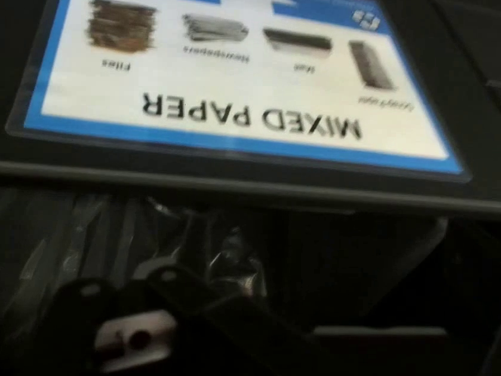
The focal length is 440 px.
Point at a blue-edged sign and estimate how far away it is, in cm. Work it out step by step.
Location: (210, 57)
Edge pixels: (49, 36), (417, 83)
Apparent size = sqrt((417 - 49)^2 + (83 - 36)^2) = 371 px
Actual size ≈ 27.4 cm
Depth = focal length * actual size / apparent size = 440 * 27.4 / 371 = 32.5 cm
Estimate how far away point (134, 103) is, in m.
0.26
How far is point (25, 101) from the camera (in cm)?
23.7
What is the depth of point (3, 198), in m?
0.33
